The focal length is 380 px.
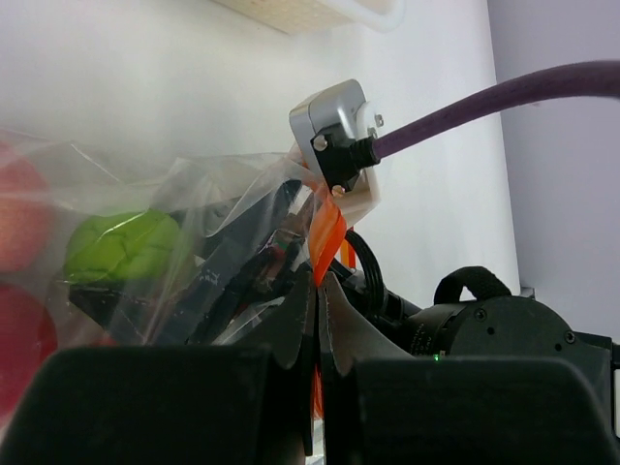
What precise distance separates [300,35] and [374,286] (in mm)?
289

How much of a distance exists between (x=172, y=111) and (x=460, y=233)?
16.81 inches

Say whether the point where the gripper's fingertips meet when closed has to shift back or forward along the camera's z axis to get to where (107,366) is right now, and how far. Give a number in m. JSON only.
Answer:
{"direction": "back", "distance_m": 0.116}

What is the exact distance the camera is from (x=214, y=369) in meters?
0.033

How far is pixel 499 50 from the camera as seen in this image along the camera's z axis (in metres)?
0.684

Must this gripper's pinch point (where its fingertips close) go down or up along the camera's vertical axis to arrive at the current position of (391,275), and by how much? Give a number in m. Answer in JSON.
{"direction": "down", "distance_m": 0.031}

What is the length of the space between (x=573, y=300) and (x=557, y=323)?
62.7cm

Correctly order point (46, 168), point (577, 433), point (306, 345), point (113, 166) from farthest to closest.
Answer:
point (113, 166), point (46, 168), point (306, 345), point (577, 433)

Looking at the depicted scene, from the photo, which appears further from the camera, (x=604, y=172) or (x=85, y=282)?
(x=604, y=172)

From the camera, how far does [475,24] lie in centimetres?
61.9

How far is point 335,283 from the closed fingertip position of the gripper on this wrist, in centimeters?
2.4

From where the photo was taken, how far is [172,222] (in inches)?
9.37

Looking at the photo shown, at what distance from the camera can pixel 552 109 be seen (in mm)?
639

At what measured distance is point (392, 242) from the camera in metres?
0.449

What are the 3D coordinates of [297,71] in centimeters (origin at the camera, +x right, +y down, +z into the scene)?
(-1.7, -15.8, 36.7)

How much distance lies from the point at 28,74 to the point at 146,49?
0.079 metres

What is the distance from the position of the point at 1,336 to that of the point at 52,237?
60 millimetres

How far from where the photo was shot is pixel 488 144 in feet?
2.053

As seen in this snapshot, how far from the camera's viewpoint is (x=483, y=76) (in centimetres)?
62.8

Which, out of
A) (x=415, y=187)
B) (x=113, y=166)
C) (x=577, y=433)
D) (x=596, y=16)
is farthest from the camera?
(x=596, y=16)

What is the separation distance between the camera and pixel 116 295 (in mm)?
193

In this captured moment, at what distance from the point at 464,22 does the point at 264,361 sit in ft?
2.293

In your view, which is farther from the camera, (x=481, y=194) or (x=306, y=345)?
(x=481, y=194)

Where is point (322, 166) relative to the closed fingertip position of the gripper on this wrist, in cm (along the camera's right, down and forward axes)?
(0.2, -4.6, 0.1)

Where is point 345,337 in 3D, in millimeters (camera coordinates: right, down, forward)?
(7, 23, 83)

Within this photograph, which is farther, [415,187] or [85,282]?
[415,187]

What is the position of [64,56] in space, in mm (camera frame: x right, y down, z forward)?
(-162, -114, 241)
